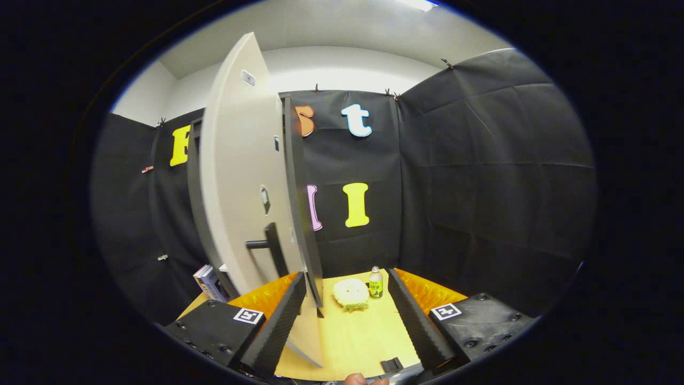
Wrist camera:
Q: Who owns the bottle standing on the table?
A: The photo cannot show that.
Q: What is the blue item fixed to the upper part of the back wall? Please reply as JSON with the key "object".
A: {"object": "letter t"}
Q: What's the depth of pixel (393,193) in this frame, in centimeters?
A: 117.8 cm.
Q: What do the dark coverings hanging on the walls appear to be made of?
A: They appear to be made of black fabric.
Q: What distance separates pixel (458,91) from the camera, in centimeters?
A: 58.2 cm.
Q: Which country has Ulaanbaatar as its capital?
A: Mongolia
Q: Would you say pixel (417,304) sits under 20 cm away from the camera?
A: Yes.
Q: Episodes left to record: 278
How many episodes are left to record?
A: 278 episodes
